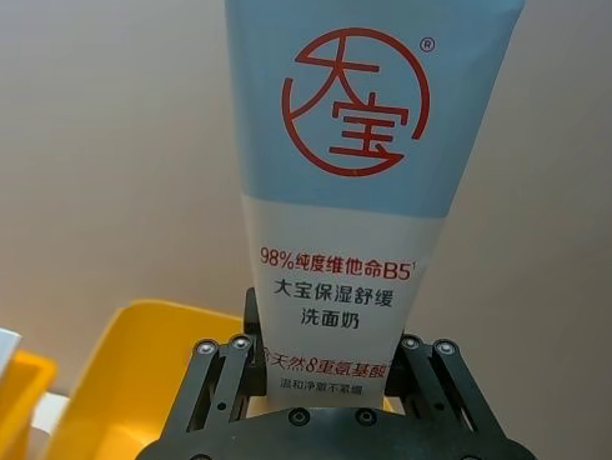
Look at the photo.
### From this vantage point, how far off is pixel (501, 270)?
0.447 m

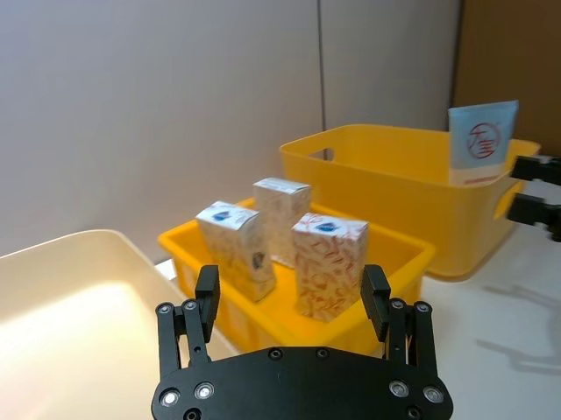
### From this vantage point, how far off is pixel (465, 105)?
0.822 m

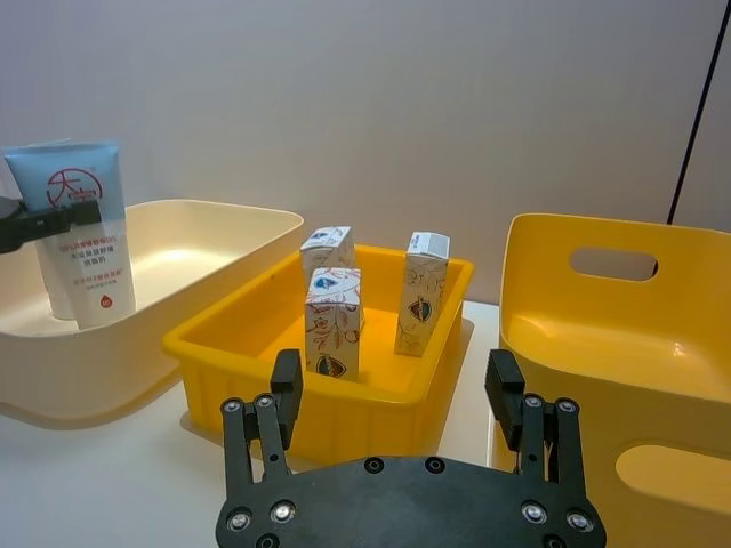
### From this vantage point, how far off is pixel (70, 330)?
0.449 m

